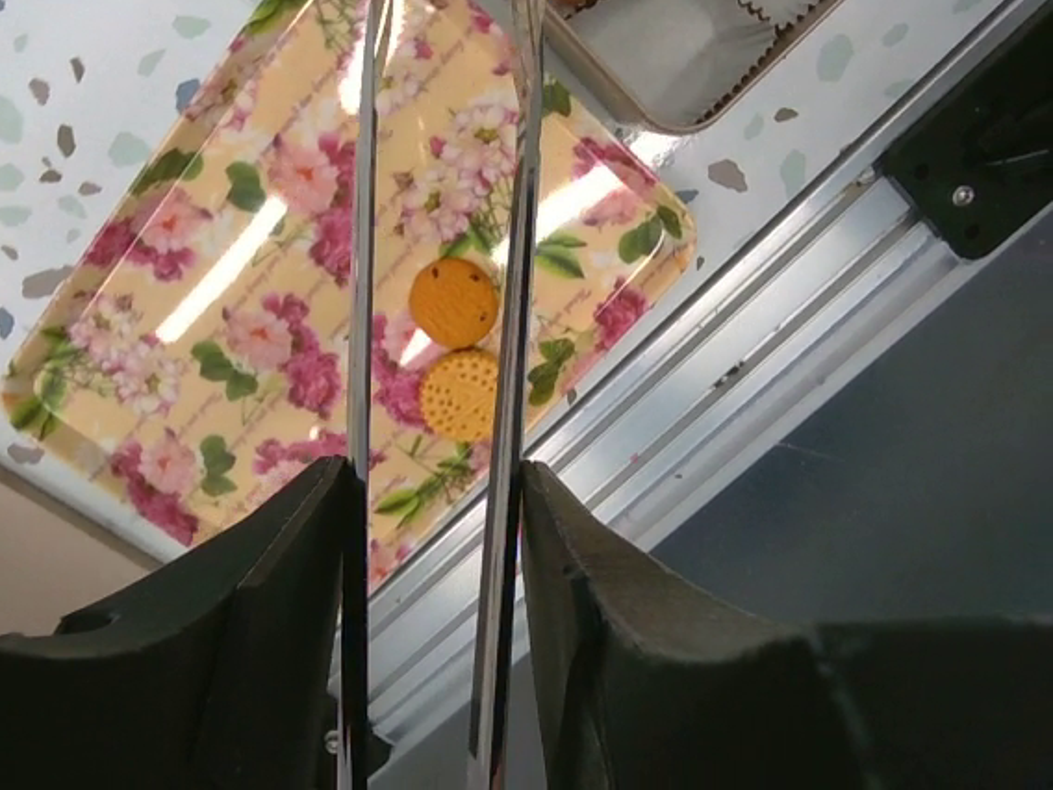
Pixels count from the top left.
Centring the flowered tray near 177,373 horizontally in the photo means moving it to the right.
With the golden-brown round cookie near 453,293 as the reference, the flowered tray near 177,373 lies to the left in the picture.
